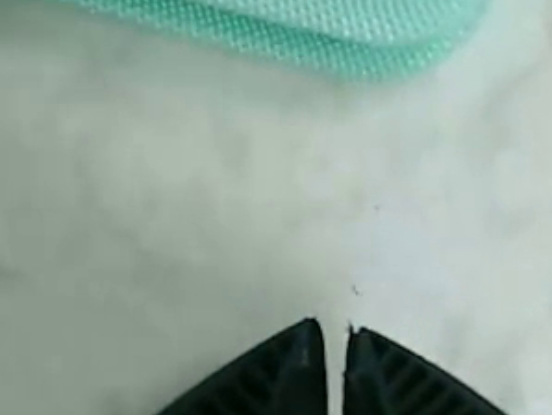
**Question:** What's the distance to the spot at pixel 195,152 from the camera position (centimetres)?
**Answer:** 16.6cm

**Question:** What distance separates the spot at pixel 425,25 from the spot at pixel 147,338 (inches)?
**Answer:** 3.1in

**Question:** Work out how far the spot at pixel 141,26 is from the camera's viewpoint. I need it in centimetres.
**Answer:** 16.8cm

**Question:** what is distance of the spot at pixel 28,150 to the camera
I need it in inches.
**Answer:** 6.6in

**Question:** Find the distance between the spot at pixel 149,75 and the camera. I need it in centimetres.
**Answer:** 16.8cm

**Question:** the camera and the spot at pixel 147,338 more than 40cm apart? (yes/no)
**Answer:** No

